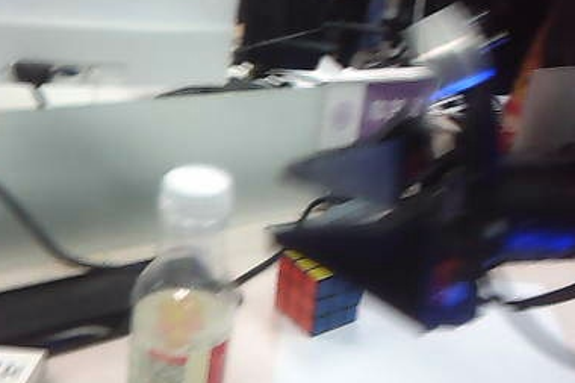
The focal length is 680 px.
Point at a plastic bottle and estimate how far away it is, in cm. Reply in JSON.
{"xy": [185, 298], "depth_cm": 39.3}
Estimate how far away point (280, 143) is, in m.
0.811
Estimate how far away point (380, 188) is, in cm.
41.8
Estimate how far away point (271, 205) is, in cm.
84.1
